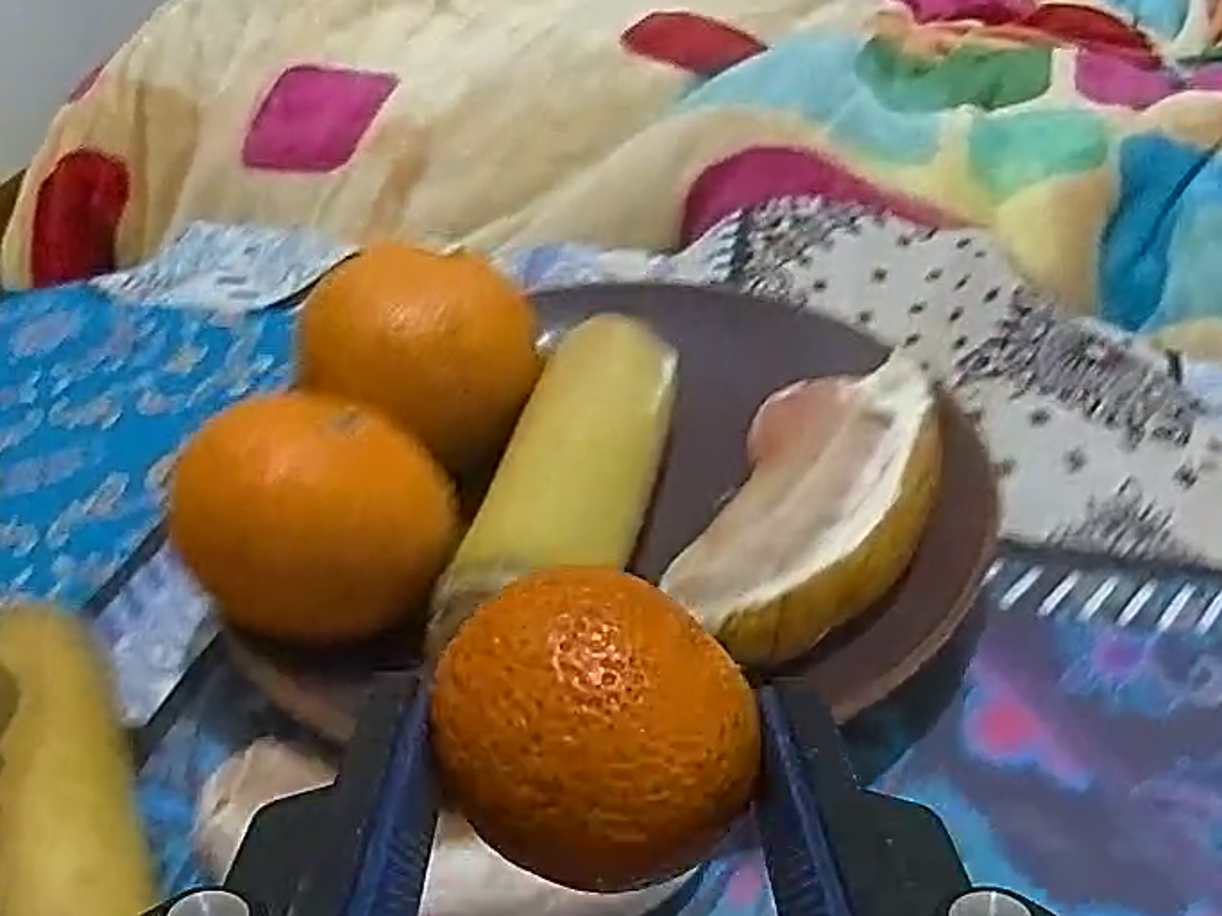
Question: If we want the pale melon slice at (820, 528) and the orange at (593, 730) less likely to touch, which way should the pale melon slice at (820, 528) be nudged sideways in the picture, right or left?
Answer: right

Question: Suppose you list the objects from nearest to farthest relative to the camera. Is the orange at (593, 730) listed later than the pale melon slice at (820, 528)?
Answer: no

Question: Were the wrist camera rolled upside down about its lens axis, would the pale melon slice at (820, 528) show up to the left or right of the orange at (593, 730)?
Answer: left

